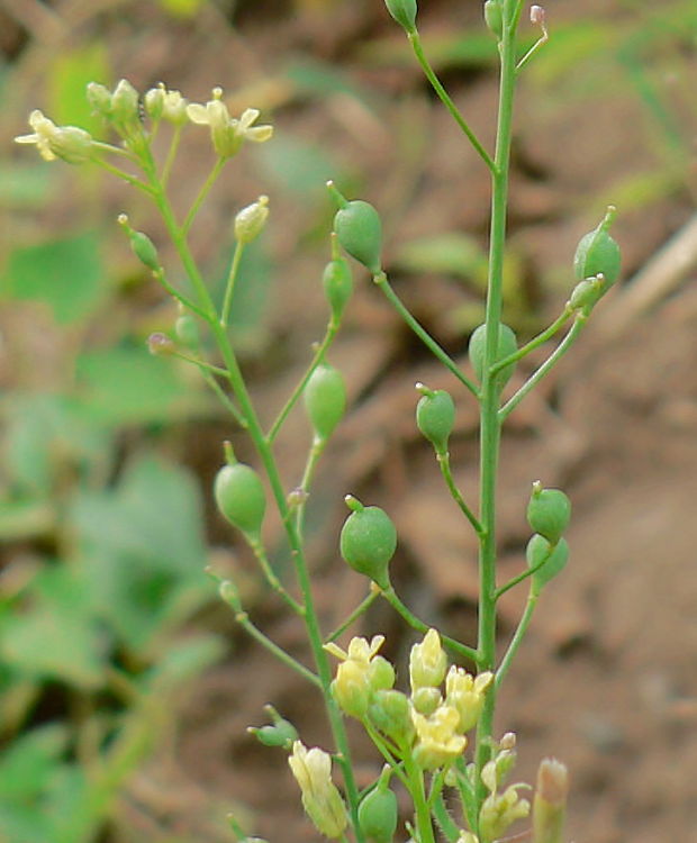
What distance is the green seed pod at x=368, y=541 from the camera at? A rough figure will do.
19 cm
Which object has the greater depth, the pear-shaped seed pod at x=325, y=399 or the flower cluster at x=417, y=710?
the pear-shaped seed pod
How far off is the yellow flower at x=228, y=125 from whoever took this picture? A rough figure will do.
21 cm
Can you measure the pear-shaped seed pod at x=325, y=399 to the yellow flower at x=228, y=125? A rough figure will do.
3 cm
